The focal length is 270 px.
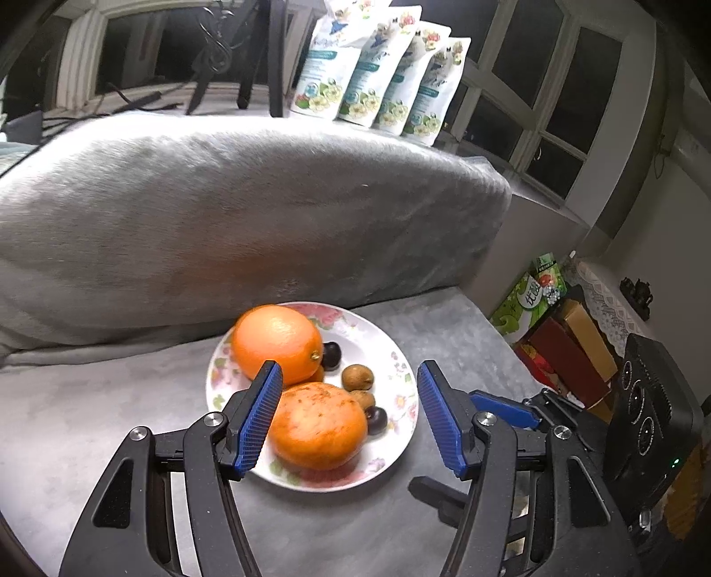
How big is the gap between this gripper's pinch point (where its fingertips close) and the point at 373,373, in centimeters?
12.4

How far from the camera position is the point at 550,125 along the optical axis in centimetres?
120.2

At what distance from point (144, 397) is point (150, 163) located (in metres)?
0.190

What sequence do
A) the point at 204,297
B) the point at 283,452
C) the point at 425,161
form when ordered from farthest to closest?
1. the point at 425,161
2. the point at 204,297
3. the point at 283,452

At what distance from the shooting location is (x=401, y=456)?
211 mm

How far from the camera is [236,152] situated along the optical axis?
15.0 centimetres

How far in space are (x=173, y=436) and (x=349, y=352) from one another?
211mm

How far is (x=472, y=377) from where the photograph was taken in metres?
0.299

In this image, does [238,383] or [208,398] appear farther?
[238,383]

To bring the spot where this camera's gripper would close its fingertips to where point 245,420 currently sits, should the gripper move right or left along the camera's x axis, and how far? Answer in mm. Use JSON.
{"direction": "left", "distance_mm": 34}

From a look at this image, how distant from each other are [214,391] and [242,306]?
3.29 inches

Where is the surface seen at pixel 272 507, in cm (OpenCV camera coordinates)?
(-5.8, 16.0, 15.3)

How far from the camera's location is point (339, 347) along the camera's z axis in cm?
25.6

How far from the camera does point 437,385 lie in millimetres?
98

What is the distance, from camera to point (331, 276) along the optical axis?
278 mm

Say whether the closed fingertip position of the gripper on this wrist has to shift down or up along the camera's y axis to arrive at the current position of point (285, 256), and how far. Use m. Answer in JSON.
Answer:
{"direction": "up", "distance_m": 0.067}

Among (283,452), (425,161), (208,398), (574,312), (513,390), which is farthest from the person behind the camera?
(574,312)

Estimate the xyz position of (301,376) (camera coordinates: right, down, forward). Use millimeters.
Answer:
(-35, 59, 189)

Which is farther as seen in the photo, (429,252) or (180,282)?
(429,252)

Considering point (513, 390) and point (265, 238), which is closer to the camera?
point (265, 238)

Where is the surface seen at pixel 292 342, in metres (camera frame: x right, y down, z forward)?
(-0.039, 0.033, 0.182)

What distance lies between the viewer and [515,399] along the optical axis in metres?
0.286

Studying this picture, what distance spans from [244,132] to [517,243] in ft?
1.808

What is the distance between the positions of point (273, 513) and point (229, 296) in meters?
0.183

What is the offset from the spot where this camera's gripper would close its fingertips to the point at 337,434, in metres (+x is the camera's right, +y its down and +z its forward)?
(-0.008, 0.052, 0.023)

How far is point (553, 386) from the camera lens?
59.9 cm
